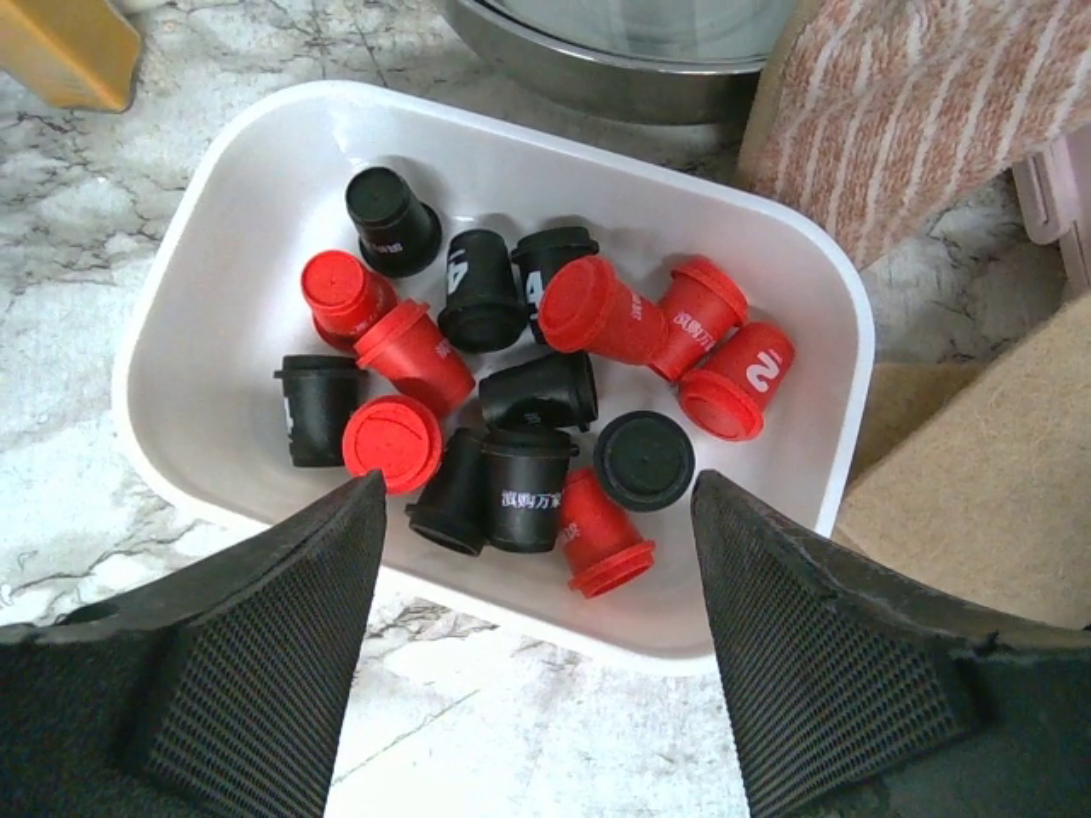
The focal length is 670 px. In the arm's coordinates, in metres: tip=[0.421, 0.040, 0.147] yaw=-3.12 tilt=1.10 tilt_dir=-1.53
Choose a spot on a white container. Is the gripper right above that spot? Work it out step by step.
White container: at (222, 311)
Spot straight below the gripper: (541, 519)
Error right in the image ≈ -0.126 m
Error up in the image ≈ 0.082 m
Image right, in the arm's axes = (cos(yaw), sin(yaw)) = (cos(-3.12), sin(-3.12)) = (-1.000, -0.022)
Image up, in the arm's axes = (-sin(yaw), cos(yaw)) = (0.022, -1.000)
Move = error right · image right + error up · image up = -0.126 · (-1.000, -0.022) + 0.082 · (0.022, -1.000) = (0.128, -0.079) m
Goal = tip + move = (0.421, 0.040) + (0.128, -0.079) = (0.549, -0.039) m
Distance to move = √(0.128² + (-0.079)²) = 0.150 m
Lined up (within 0.02 m)? 0.150 ≥ 0.02, so no
